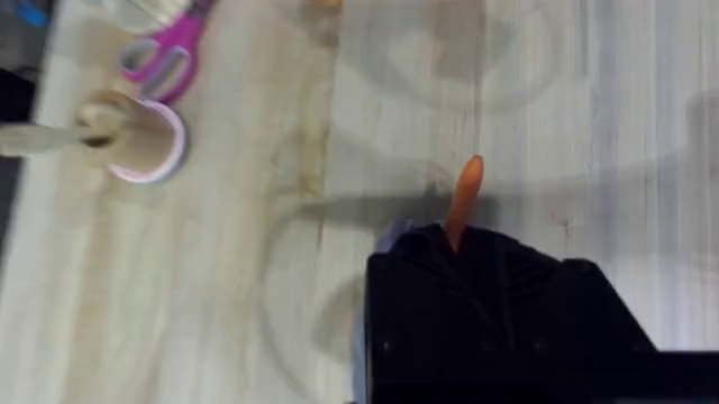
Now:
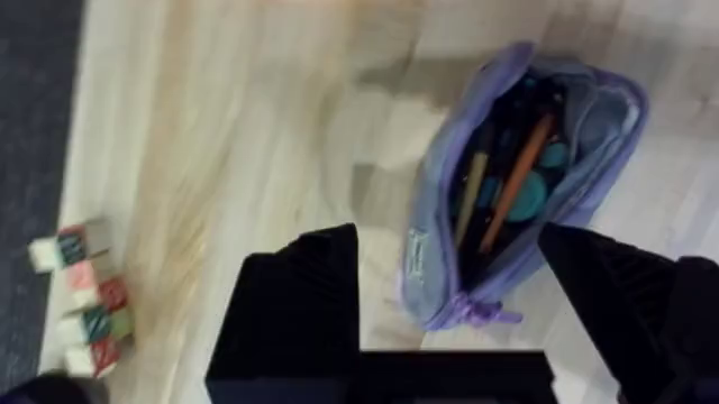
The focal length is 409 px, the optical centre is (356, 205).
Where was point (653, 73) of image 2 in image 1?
[516, 212]
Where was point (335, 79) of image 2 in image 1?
[254, 273]
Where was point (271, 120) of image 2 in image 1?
[199, 326]
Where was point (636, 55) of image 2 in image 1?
[498, 201]
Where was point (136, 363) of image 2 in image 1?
out of view
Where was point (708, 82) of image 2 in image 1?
[559, 210]
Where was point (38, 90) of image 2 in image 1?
out of view
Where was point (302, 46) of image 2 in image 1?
[219, 251]
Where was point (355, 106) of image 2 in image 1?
[278, 293]
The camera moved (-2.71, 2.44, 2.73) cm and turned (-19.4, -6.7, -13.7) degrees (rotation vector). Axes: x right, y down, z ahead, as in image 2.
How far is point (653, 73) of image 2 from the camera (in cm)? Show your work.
In image 1: (516, 212)
Lens distortion: small
Without the rotation = (516, 212) rotated by (19.4, 6.7, 13.7) degrees = (592, 115)
Disparity in x = 592 - 653 = -61 px
Pixels from centre = 592 - 356 = 236 px
Depth = (focal length * move right - pixels from centre * move ahead) / disparity = (409 * (-2.71) - 236 * 2.73) / (-61) = (-1108.39 - 644.28) / (-61) = -1752.67 / (-61) = 28.7 cm
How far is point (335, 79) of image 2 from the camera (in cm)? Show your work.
In image 1: (254, 273)
Lens distortion: small
Without the rotation = (254, 273) rotated by (19.4, 6.7, 13.7) degrees = (306, 114)
Disparity in y = 114 - 79 = 35 px
Pixels from centre = 114 - 205 = -91 px
Depth = (focal length * move down - pixels from centre * move ahead) / disparity = (409 * 2.44 - (-91) * 2.73) / 35 = (997.96 - (-248.43)) / 35 = 1246.39 / 35 = 35.6 cm
